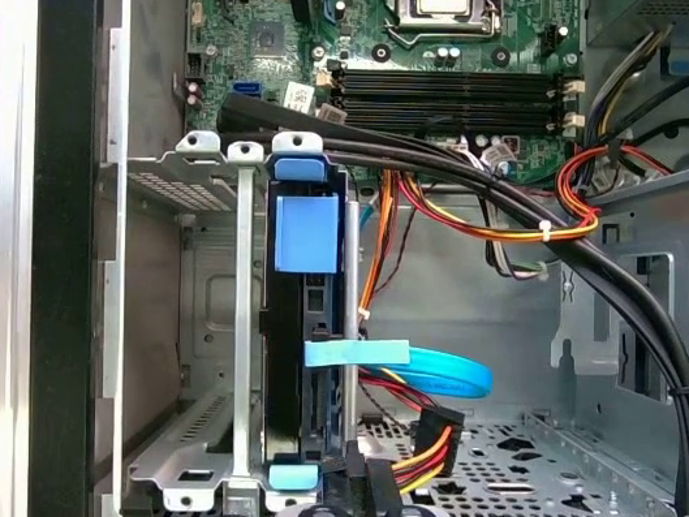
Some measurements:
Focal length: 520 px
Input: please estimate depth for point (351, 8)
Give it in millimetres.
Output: 326 mm
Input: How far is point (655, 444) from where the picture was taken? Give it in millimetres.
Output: 247 mm
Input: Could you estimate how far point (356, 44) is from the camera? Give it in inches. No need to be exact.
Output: 13 in
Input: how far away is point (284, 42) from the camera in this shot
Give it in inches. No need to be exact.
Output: 13 in
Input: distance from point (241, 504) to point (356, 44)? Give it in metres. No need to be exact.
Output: 0.27 m
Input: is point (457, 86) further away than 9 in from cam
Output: Yes
